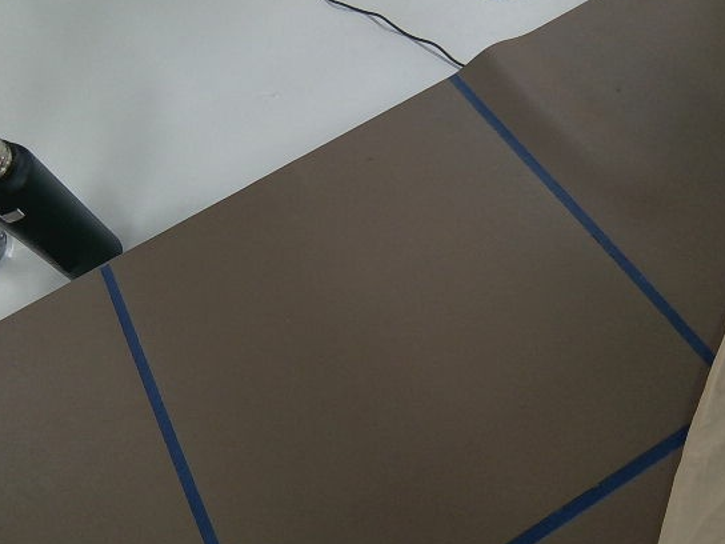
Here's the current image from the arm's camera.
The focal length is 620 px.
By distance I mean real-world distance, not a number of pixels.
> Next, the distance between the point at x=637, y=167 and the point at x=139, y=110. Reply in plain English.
The estimated distance from the point at x=139, y=110 to the point at x=637, y=167 is 0.626 meters.
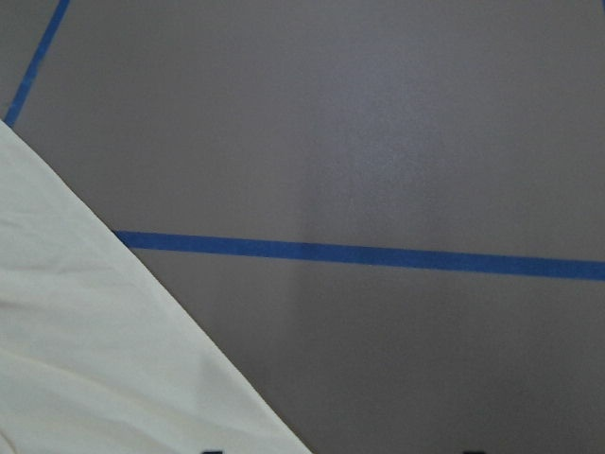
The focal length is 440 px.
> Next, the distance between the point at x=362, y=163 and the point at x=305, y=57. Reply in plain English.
The estimated distance from the point at x=305, y=57 to the point at x=362, y=163 is 0.091 meters.
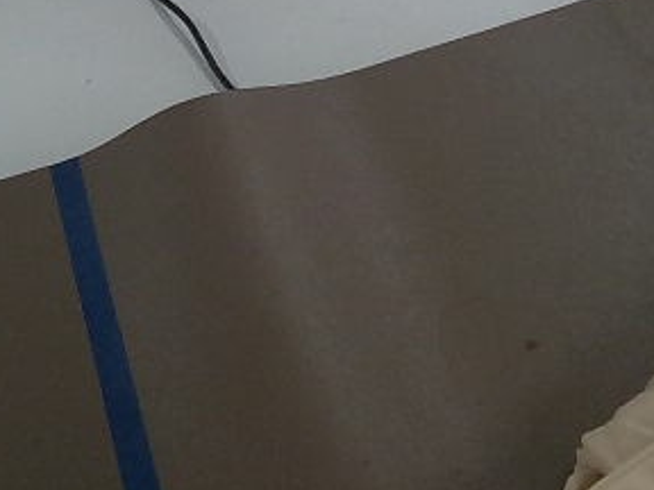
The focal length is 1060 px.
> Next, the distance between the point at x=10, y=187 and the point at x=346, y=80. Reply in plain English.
The estimated distance from the point at x=346, y=80 to the point at x=10, y=187 is 0.120 meters.
